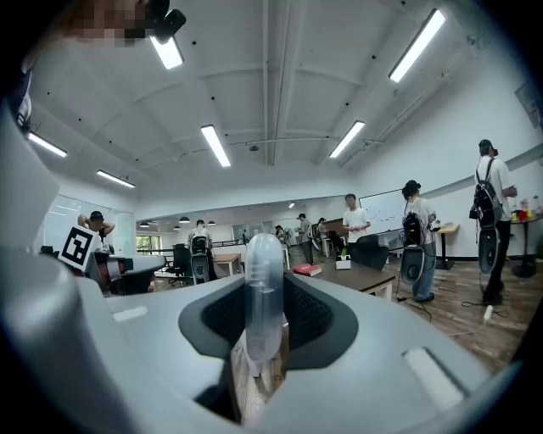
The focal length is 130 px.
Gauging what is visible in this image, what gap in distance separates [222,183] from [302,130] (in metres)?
2.773

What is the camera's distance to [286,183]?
13.045 ft

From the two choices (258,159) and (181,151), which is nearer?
(181,151)

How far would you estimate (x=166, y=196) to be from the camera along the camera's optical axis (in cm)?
372.8

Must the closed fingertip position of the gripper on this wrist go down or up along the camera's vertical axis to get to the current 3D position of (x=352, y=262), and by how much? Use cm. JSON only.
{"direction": "down", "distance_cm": 50.2}

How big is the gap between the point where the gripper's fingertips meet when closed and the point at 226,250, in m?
3.748

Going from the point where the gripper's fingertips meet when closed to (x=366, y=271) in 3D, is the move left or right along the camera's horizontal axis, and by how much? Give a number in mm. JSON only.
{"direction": "right", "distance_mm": 846}

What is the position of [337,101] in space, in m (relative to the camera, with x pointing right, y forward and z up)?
(1.260, 1.857, 2.173)

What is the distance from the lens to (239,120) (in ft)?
7.753

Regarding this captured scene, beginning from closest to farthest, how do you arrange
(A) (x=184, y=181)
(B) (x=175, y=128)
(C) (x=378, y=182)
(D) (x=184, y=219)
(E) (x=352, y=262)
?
(E) (x=352, y=262)
(B) (x=175, y=128)
(C) (x=378, y=182)
(A) (x=184, y=181)
(D) (x=184, y=219)

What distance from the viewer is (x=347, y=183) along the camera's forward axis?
406.6cm

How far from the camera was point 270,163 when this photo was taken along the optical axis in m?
4.030

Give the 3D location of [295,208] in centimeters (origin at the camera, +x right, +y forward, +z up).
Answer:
(112.1, 608.0, 19.8)

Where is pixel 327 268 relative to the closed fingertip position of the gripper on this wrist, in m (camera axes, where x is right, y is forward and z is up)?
(0.608, 1.155, -0.545)

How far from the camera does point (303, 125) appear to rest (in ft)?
8.371

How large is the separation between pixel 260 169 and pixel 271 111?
1.963 metres

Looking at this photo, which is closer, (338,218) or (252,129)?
(252,129)

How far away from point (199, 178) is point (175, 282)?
132.59 inches

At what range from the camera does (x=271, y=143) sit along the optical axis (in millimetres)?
3113

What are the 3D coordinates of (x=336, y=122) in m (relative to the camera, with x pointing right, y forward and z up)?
(1.474, 2.411, 2.088)

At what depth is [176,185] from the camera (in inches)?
149.26

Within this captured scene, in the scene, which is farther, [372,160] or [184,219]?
[184,219]

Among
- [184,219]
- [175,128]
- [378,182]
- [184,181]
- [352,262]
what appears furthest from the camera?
[184,219]

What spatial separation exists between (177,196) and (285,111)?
13.340ft

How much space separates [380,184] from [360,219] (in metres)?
1.815

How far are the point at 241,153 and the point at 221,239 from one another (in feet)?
13.272

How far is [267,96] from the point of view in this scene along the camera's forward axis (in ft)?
6.030
